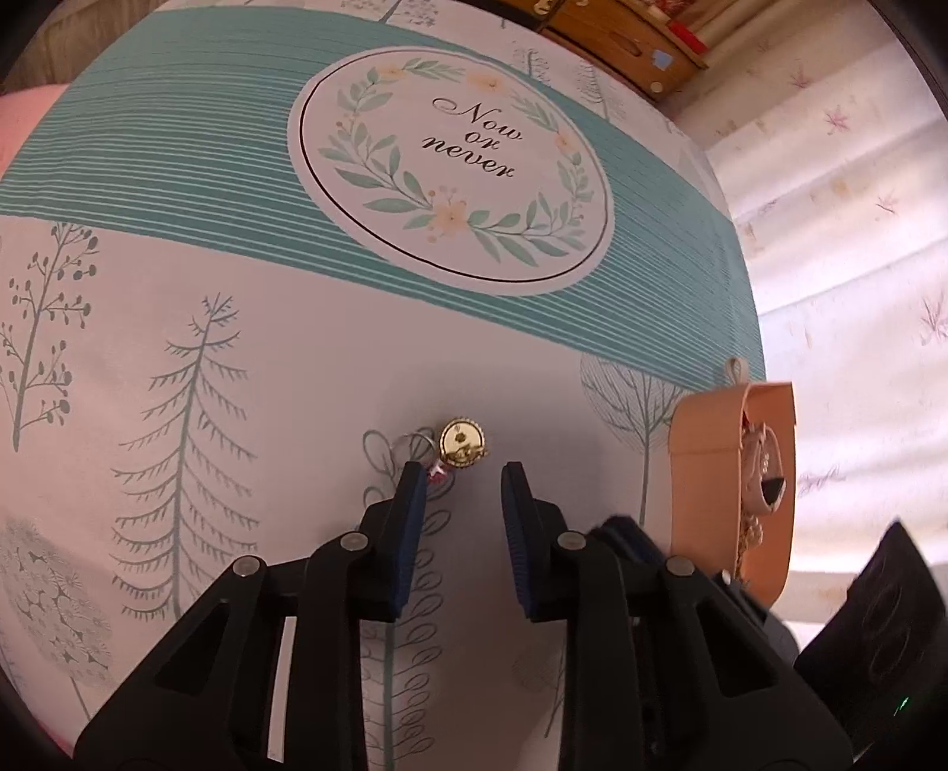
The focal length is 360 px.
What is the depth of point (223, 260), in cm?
11.5
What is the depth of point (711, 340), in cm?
23.2
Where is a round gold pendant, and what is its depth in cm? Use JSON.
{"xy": [462, 443], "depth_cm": 13.4}
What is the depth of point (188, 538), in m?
0.092
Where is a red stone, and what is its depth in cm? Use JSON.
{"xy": [421, 451], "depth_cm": 13.3}
